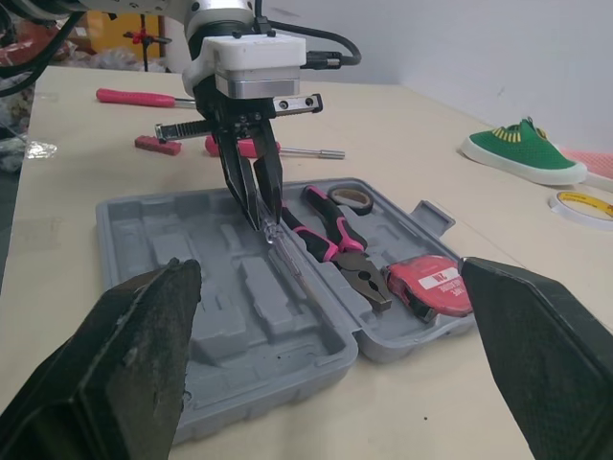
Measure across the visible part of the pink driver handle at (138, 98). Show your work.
True size ≈ 10.5 cm
Opposite edges: (96, 94), (175, 102)
Size in the image = √((175 - 96)² + (102 - 94)²) = 79 px
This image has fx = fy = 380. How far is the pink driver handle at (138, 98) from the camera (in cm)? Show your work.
Distance = focal length · true size / size in the image = 380 · 10.5 / 79 = 50.5 cm
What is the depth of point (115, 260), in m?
0.24
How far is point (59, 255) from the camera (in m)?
0.25
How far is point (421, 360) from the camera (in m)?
0.23
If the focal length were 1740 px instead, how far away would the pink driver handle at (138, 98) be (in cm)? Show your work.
Distance = focal length · true size / size in the image = 1740 · 10.5 / 79 = 231.3 cm
